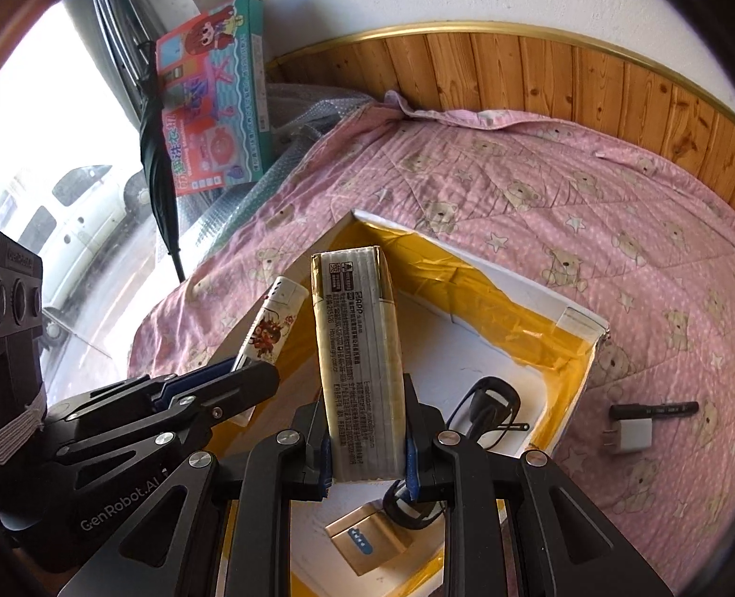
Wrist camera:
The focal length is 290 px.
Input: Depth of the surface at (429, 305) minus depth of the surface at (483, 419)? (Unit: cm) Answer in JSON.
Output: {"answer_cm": 8.2}
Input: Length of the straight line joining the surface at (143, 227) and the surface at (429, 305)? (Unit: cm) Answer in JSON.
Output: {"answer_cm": 425.3}
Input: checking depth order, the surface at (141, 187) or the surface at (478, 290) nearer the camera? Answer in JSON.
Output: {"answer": "surface at (478, 290)"}
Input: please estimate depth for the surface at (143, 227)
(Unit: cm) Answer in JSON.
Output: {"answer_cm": 301.6}
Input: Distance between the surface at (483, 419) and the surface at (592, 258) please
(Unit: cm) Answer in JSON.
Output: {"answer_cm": 24.1}
